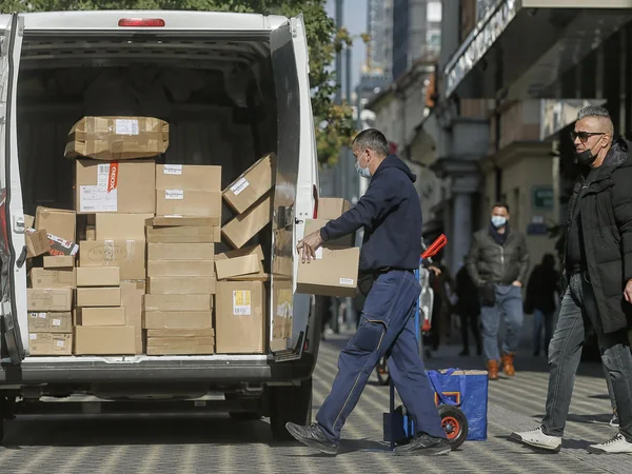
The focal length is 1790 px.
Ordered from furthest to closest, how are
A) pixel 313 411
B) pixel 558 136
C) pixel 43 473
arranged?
pixel 558 136
pixel 313 411
pixel 43 473

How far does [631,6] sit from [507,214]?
2402mm

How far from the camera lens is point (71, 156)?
1044cm

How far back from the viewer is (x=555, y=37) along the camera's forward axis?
20.4 m

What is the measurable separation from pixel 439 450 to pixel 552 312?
16.9 meters

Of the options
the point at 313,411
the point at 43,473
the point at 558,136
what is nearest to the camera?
the point at 43,473

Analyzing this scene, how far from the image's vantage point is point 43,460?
9426mm

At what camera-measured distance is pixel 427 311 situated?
61.8ft

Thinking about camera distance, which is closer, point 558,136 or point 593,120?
point 593,120

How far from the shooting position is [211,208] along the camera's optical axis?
410 inches

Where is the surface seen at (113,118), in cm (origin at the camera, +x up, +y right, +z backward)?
(69, -118, -1045)

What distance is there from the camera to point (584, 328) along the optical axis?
9.34 metres

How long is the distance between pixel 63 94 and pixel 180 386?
104 inches

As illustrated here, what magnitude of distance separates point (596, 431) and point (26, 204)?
3848 mm

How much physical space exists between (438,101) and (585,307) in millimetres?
39734

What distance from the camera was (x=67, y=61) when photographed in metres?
10.8

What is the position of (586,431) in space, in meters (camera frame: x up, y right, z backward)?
(-1.23, 1.71, -11.29)

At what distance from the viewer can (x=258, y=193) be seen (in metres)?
10.4

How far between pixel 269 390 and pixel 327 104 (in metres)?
13.2

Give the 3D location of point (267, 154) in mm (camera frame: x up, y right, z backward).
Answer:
(506, -299, -10960)

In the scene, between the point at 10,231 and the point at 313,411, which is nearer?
the point at 10,231

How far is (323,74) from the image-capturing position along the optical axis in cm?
2280

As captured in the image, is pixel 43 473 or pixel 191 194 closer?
pixel 43 473
